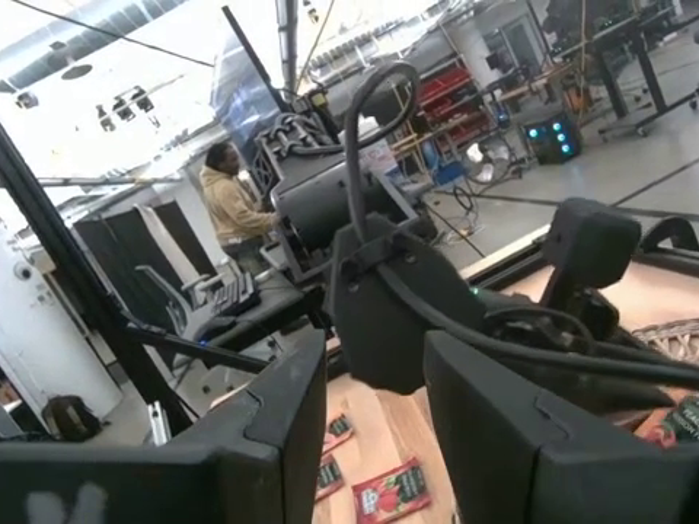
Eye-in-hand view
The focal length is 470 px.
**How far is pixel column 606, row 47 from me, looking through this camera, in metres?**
Estimated at 4.410 metres.

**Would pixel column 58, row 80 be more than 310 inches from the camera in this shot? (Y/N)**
N.

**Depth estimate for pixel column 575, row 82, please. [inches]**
It's about 177.7 inches away.

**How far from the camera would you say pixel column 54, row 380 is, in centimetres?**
Estimated at 379.7 centimetres.

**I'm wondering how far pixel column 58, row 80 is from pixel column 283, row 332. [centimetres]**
It's about 390.3 centimetres.

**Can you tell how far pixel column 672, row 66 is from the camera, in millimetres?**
Somewhere near 4383 millimetres.

